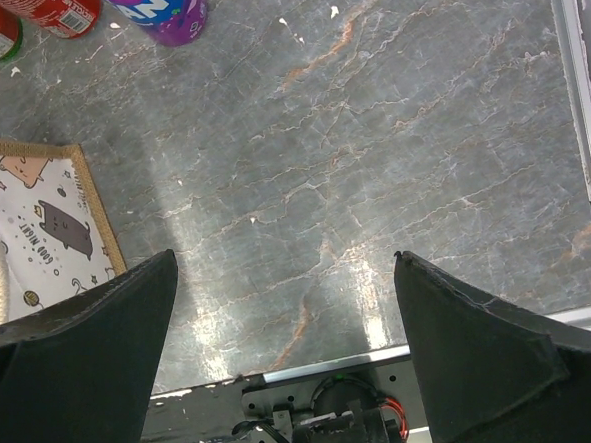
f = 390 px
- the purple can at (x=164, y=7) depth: 29 cm
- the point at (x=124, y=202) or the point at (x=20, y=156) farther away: the point at (x=124, y=202)
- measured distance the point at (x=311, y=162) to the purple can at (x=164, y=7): 17 cm
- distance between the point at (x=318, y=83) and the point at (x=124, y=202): 22 cm
